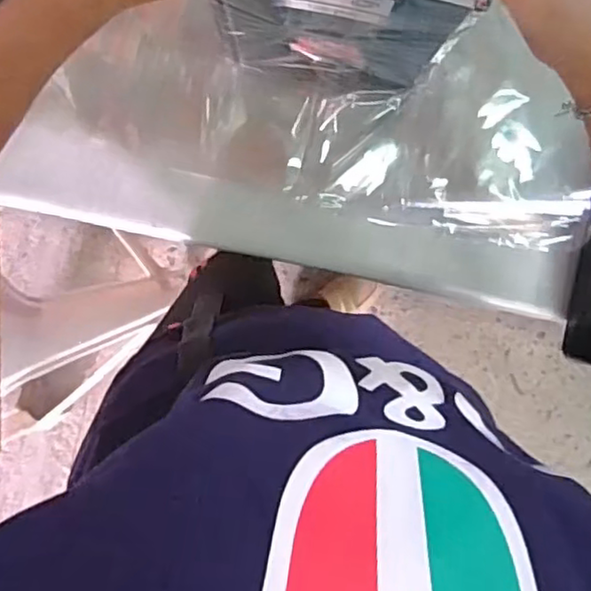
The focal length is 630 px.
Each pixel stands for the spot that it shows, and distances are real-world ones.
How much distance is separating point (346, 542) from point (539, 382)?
118.9cm

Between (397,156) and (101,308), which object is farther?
(101,308)

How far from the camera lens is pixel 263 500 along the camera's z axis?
10.24 inches

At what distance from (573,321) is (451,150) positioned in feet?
0.57

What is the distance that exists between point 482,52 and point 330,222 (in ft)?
0.63

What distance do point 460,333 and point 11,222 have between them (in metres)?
0.89

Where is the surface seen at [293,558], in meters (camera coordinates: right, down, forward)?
(0.001, 0.088, 0.242)

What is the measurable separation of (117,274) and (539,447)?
0.92 m

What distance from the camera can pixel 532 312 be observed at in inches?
21.29

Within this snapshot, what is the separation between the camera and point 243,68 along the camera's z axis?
496 mm

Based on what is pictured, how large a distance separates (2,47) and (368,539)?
25.6 centimetres

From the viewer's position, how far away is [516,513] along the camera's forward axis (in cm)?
26.9

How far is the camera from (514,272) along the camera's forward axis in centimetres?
53.0

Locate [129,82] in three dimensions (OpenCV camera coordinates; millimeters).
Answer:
(-132, -173, 505)

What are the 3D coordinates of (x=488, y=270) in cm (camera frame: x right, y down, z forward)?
(16.6, -2.4, 52.9)

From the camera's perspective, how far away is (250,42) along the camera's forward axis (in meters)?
0.49

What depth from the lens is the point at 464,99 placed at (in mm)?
509

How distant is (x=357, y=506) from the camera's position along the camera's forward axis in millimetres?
268

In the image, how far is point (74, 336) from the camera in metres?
1.04

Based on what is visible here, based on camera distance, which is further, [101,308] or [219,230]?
[101,308]
